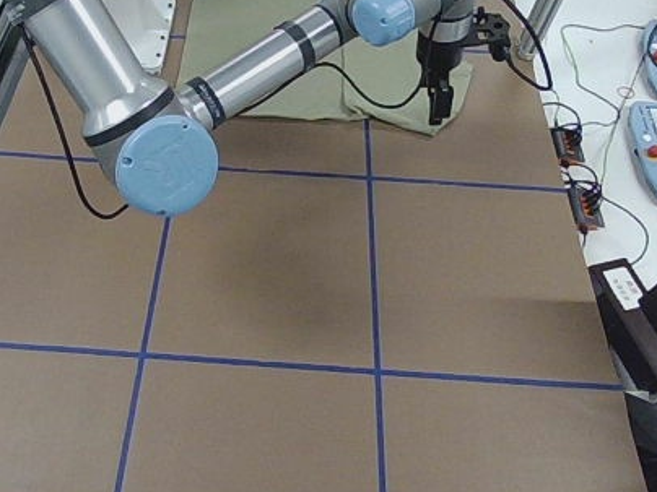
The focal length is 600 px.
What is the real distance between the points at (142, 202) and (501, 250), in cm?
77.3
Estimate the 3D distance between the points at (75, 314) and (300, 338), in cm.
40.0
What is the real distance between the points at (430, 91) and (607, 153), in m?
0.70
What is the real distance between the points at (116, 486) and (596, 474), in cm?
73.1
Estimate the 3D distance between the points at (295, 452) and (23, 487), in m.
0.41
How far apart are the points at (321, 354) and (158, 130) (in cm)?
56.4
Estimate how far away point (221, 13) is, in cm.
153.5
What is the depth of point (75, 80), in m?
0.64
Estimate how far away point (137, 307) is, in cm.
107.8
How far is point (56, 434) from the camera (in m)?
0.95
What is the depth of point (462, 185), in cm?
122.9
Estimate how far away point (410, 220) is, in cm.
118.4
